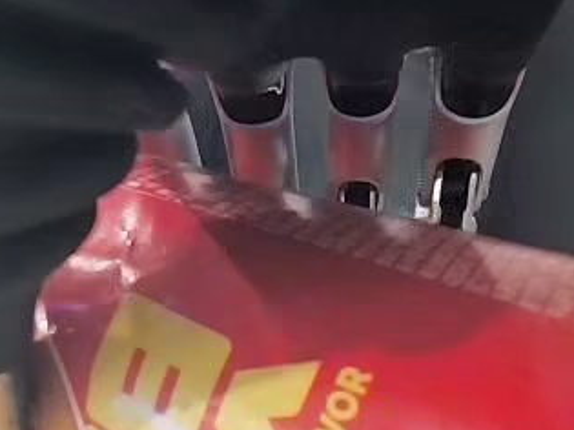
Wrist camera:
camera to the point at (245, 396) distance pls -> around 8.0 centimetres
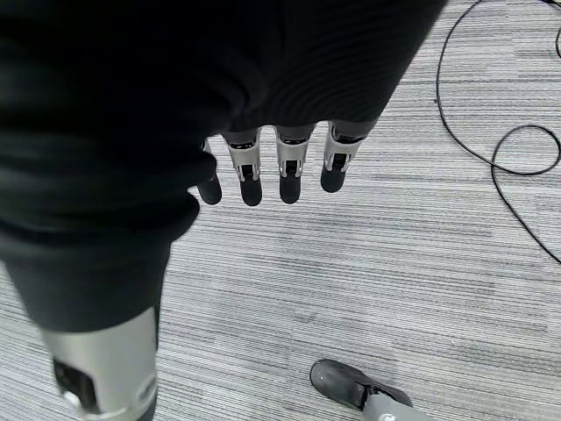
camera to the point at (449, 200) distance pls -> around 57.2 centimetres
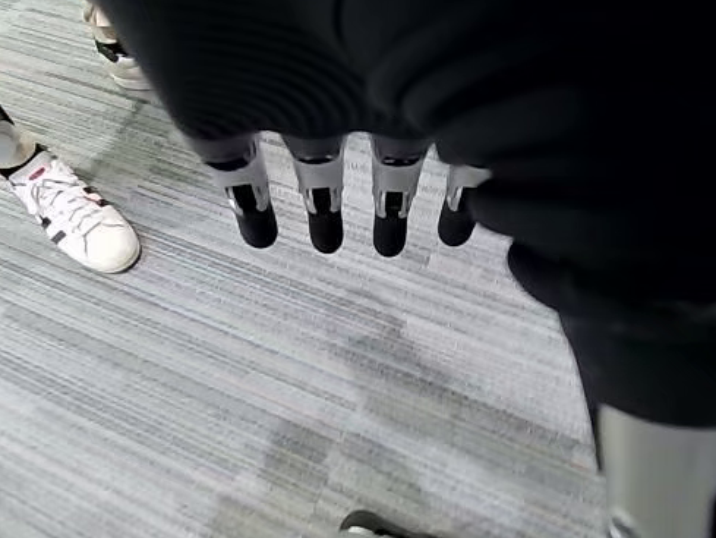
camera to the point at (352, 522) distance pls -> around 49.9 centimetres
